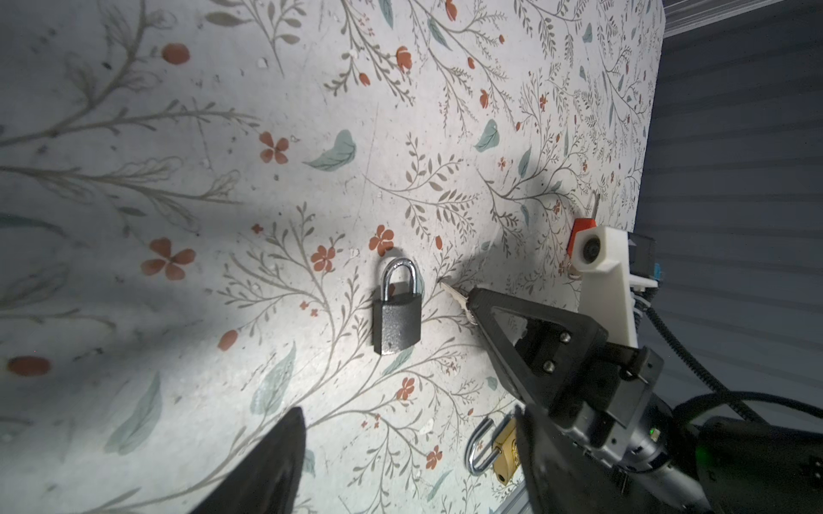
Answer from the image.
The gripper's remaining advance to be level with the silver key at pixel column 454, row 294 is 11.6 cm.
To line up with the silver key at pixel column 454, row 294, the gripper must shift right.
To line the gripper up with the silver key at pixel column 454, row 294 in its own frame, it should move 3.4 cm right and 3.0 cm down.
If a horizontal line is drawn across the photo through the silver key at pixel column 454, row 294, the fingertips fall below it.
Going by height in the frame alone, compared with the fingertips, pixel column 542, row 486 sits lower.
